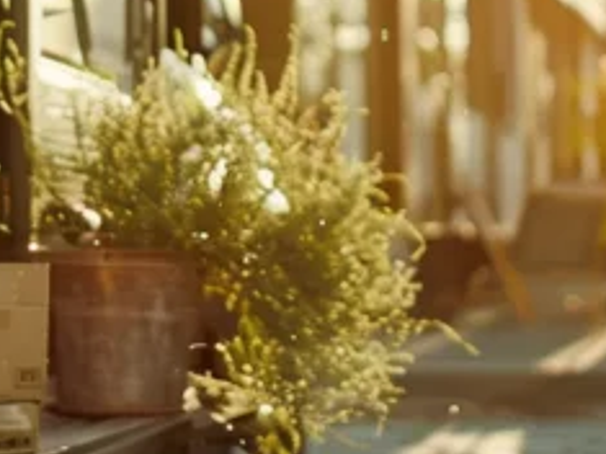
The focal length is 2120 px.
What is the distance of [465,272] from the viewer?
17.7 metres

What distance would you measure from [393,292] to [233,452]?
529mm

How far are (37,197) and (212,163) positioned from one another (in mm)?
394

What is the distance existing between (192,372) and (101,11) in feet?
3.57

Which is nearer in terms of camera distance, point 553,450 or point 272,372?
point 272,372

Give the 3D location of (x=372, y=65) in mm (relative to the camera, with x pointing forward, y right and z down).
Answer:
(16159, 524, -1225)

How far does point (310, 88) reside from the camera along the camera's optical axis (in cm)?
1495

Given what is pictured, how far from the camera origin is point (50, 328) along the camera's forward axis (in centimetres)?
450

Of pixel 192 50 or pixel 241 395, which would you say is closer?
pixel 241 395

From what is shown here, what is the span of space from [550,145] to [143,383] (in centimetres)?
2561

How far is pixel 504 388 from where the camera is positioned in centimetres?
1172

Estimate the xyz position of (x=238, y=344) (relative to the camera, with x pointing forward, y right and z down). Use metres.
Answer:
(4.71, -0.14, 0.26)

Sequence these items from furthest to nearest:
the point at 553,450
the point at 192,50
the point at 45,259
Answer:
the point at 553,450 → the point at 192,50 → the point at 45,259

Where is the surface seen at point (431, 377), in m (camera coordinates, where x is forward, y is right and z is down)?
(11.95, 0.71, 0.84)

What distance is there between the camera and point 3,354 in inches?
151

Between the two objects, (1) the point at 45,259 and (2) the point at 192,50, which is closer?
(1) the point at 45,259

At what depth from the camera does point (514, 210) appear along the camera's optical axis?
24.4m

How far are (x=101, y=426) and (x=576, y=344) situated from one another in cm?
928

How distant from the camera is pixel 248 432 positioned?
4881 mm

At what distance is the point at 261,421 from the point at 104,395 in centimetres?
50

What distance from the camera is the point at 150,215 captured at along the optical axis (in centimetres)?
459

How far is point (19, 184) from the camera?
14.7 feet

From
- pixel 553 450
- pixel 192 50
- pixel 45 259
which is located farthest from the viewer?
pixel 553 450
